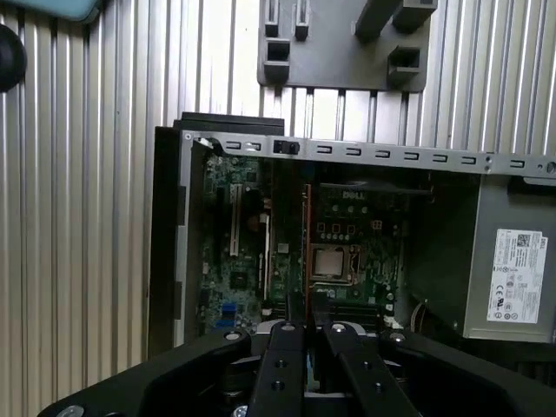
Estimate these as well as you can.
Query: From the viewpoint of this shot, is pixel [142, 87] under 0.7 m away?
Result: yes
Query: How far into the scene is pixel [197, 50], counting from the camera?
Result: approx. 0.417 m
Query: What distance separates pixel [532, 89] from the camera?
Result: approx. 0.419 m
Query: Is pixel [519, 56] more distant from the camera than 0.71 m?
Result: no
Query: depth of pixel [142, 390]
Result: approx. 0.086 m
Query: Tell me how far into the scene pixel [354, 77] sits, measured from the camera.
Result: approx. 0.416 m
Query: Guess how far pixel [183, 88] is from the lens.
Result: approx. 0.420 m
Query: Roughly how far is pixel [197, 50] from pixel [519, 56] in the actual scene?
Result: approx. 0.395 m
